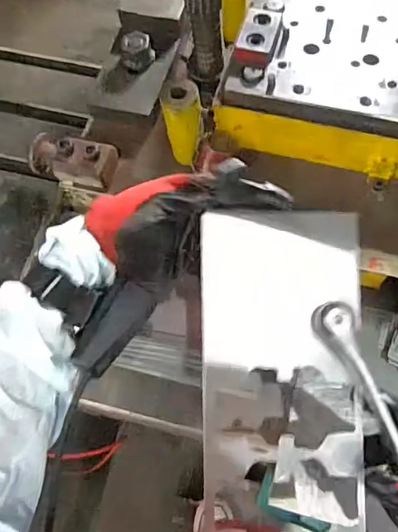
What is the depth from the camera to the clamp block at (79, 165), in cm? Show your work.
Edges: (29, 148), (116, 170)
Physical size parallel to the image plane ≈ 10.0 cm
Size in pixels = √((116 - 29)² + (170 - 148)²) = 90 px
Focal length ≈ 500 px
Depth = focal length × physical size / size in pixels = 500 × 10.0 / 90 = 55.6 cm
